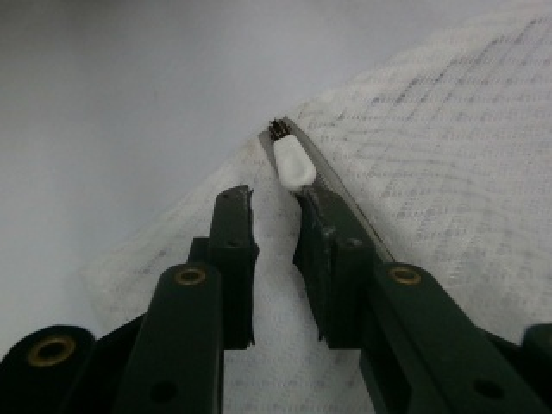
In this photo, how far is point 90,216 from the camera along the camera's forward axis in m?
0.135

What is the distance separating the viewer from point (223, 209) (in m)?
0.091

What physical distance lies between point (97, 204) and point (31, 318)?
0.045m

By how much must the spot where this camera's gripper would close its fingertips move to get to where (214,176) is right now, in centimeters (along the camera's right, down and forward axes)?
(-2.4, -1.9, 1.8)

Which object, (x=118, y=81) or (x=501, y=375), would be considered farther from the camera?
(x=118, y=81)

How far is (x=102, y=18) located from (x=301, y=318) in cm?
16.6

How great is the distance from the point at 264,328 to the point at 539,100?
4.21 inches

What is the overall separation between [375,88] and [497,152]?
43mm

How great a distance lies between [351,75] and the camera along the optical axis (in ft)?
0.445

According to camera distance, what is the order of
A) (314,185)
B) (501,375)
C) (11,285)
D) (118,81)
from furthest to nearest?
(118,81)
(11,285)
(314,185)
(501,375)

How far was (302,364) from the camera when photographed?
0.340ft

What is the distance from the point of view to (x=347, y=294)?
0.074 metres

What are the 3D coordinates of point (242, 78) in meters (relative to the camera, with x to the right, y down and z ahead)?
(-0.013, -0.050, 0.145)

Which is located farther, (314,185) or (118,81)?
(118,81)

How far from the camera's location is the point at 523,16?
130 mm

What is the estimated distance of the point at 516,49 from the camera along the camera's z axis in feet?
0.412

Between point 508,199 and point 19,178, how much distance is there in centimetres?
17.5

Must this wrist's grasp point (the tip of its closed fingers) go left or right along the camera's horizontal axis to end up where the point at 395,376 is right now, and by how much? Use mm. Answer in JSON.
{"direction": "right", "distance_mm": 18}

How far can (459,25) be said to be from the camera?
0.442ft

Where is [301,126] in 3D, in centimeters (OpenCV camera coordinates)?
(0.8, -2.7, 12.7)

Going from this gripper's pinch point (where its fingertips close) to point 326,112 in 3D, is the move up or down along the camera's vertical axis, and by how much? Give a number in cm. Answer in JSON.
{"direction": "up", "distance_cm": 4.1}

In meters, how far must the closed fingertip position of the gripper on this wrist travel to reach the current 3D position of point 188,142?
0.054

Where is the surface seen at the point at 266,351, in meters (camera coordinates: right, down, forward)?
(-0.003, 0.041, 0.106)

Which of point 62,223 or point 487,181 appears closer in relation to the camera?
point 487,181

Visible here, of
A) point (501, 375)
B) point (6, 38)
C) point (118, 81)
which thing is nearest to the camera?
point (501, 375)

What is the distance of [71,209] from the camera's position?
5.40 inches
